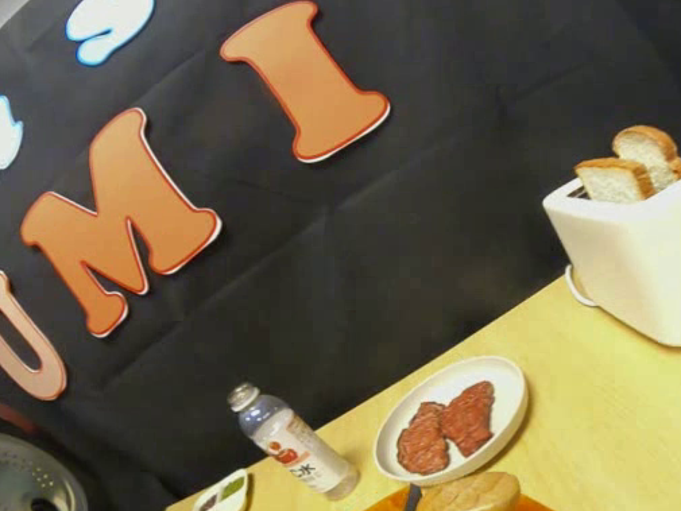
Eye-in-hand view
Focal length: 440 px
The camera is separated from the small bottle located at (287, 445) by 443 millimeters.
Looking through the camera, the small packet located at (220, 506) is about 598 millimeters away.
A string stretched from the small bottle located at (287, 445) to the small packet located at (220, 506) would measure 316 millimeters.
